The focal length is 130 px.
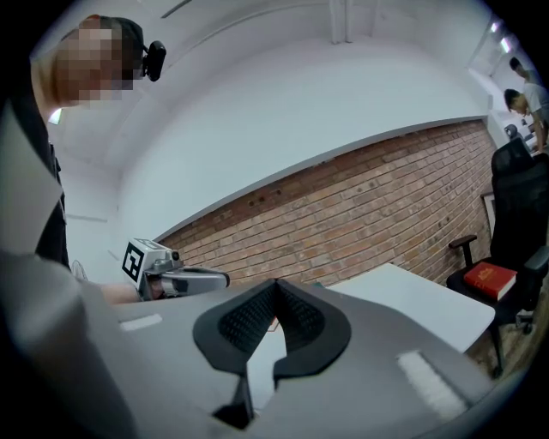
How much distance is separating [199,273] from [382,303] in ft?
1.88

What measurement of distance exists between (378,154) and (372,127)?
18.5 centimetres

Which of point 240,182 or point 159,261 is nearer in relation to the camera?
point 159,261

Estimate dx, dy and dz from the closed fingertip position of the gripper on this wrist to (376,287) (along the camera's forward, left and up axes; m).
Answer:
(0.338, -0.442, -0.256)

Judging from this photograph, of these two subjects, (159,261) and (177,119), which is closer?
(159,261)

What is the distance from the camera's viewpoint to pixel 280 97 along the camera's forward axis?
712mm

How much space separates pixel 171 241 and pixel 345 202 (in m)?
1.47

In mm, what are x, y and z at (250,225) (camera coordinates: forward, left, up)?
(821, 166, -56)

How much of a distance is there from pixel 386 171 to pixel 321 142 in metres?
0.45

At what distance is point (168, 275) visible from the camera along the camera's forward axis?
15.1 centimetres

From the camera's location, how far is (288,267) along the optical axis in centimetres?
73.1

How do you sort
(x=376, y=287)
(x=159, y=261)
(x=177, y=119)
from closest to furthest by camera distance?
(x=159, y=261)
(x=376, y=287)
(x=177, y=119)

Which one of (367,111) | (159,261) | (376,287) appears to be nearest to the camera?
(159,261)

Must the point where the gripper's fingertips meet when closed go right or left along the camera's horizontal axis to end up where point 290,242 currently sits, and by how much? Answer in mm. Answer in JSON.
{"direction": "right", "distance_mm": 87}

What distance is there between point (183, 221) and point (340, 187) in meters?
1.08

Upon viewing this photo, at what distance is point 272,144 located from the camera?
68.5cm

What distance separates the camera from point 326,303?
0.209 ft

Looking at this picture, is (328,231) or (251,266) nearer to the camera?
(328,231)

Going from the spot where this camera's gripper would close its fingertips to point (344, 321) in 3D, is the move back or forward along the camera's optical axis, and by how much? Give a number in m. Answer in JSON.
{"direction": "back", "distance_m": 0.059}

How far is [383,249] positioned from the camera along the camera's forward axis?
23.60 inches

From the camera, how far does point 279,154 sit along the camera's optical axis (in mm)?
668

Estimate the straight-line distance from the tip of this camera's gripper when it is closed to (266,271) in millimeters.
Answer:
717

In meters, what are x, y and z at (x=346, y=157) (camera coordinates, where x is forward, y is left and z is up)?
(0.701, -0.433, 0.370)

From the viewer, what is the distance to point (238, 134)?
756mm

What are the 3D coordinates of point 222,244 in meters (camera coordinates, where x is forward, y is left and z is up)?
(0.865, 0.382, -0.195)

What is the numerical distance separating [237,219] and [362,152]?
0.93 metres

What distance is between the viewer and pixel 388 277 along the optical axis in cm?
45.9
